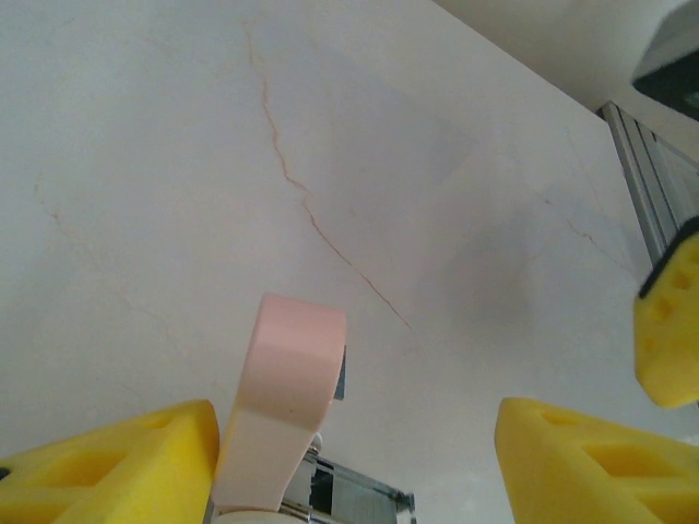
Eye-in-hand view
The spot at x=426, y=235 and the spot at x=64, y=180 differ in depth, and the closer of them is the spot at x=64, y=180.
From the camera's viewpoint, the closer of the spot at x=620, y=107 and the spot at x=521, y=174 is the spot at x=521, y=174.
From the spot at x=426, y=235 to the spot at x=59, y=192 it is 16.0 centimeters.
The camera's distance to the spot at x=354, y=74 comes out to 26.3 centimeters.
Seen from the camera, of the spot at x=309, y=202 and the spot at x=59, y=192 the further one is the spot at x=309, y=202.
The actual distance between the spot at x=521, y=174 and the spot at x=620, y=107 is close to 28.1 centimeters.
